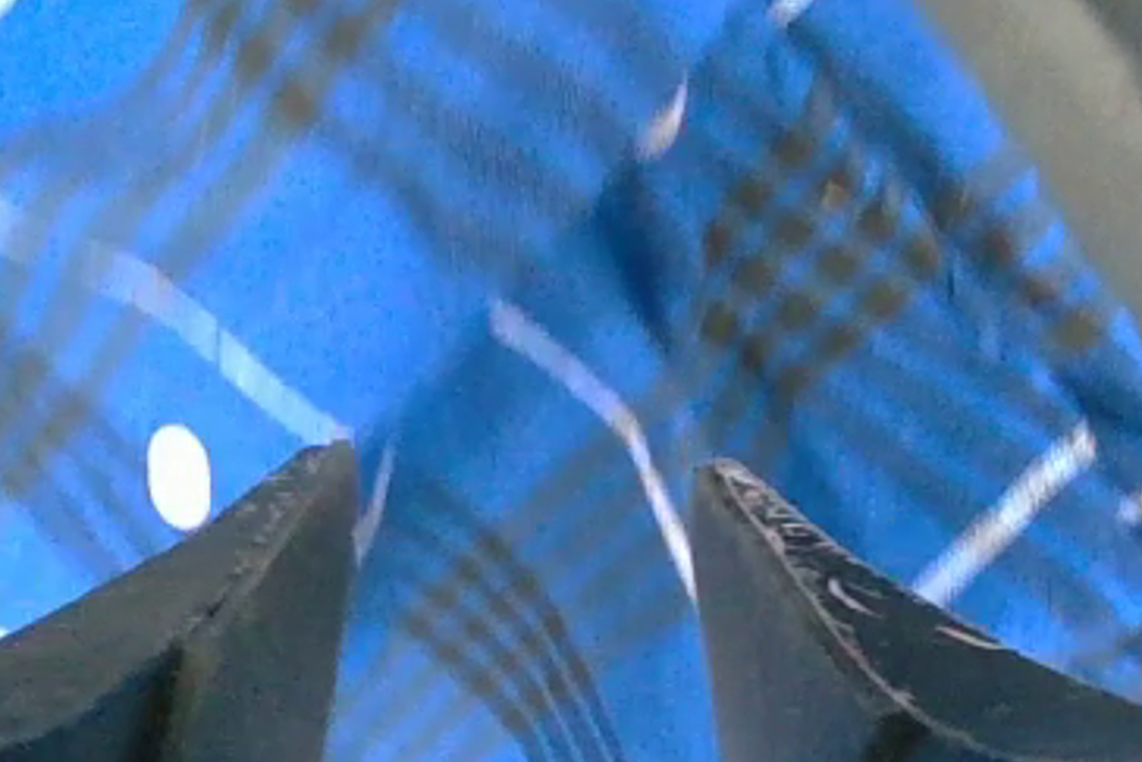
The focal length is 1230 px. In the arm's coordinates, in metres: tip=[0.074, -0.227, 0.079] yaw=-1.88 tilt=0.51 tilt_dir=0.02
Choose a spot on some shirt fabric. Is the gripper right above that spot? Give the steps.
Shirt fabric: at (261, 10)
Where the gripper would land: (589, 331)
Gap right in the image ≈ -0.053 m
Gap up in the image ≈ 0.049 m
Image right, in the arm's axes = (cos(yaw), sin(yaw)) = (cos(-1.88), sin(-1.88)) = (-0.304, -0.953)
Image up, in the arm's axes = (-sin(yaw), cos(yaw)) = (0.953, -0.304)
Move = gap right × image right + gap up × image up = -0.053 × (-0.304, -0.953) + 0.049 × (0.953, -0.304) = (0.063, 0.036) m
Goal = tip + move = (0.074, -0.227) + (0.063, 0.036) = (0.137, -0.191) m
Length of the move = √(0.063² + 0.036²) = 0.073 m
Lined up (within 0.02 m)? 0.073 ≥ 0.02, so no
